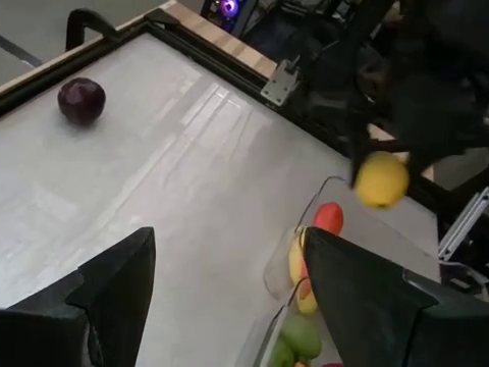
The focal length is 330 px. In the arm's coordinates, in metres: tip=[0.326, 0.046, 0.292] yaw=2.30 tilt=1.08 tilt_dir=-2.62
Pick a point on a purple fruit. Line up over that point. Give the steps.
Purple fruit: at (82, 96)
Spot straight below the gripper: below the image
Gap right in the image ≈ -0.101 m
Gap up in the image ≈ 0.341 m
Image right, in the arm's axes = (cos(yaw), sin(yaw)) = (cos(2.30), sin(2.30)) = (-0.666, 0.746)
Image up, in the arm's axes = (-sin(yaw), cos(yaw)) = (-0.746, -0.666)
Move = gap right × image right + gap up × image up = -0.101 × (-0.666, 0.746) + 0.341 × (-0.746, -0.666) = (-0.187, -0.302) m
Goal = tip + move = (0.326, 0.046) + (-0.187, -0.302) = (0.139, -0.256) m
Length of the move = √((-0.187)² + (-0.302)²) = 0.355 m
Lined up before the move (within 0.02 m)? 0.355 ≥ 0.02, so no
